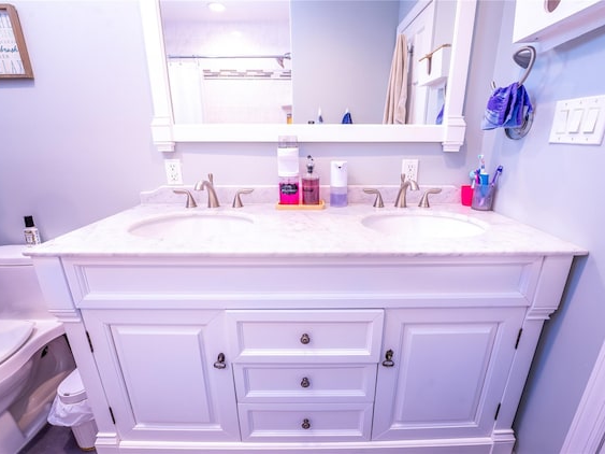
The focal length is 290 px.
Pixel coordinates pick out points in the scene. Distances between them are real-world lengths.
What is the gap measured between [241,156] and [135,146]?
43 cm

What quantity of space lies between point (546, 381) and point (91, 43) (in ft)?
6.37

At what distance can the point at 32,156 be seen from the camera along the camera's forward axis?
1209 millimetres

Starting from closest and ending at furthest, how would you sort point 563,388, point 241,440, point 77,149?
point 563,388
point 241,440
point 77,149

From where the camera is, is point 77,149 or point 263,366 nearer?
point 263,366

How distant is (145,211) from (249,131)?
52 cm

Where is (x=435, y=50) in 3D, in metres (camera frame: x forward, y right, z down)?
(1.10, 0.52, -0.69)

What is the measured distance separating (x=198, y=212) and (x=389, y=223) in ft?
2.49

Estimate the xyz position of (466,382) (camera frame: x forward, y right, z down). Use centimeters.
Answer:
(88, 52, 49)

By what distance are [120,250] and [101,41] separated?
88cm

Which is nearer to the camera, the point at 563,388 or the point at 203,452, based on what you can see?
the point at 563,388

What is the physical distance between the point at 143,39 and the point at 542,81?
54.2 inches

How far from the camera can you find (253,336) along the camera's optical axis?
2.77ft

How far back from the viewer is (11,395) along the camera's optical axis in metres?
1.01

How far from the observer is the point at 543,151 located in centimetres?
86

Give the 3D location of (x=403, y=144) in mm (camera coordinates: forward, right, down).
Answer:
(1187, 426, -346)

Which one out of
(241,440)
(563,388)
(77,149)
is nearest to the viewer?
(563,388)

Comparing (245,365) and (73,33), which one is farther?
(73,33)

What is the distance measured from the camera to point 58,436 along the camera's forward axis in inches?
46.5

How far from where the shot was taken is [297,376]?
89 cm

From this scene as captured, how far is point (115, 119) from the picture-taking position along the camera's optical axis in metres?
1.17

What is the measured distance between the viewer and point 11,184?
4.06ft

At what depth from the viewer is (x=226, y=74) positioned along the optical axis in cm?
111
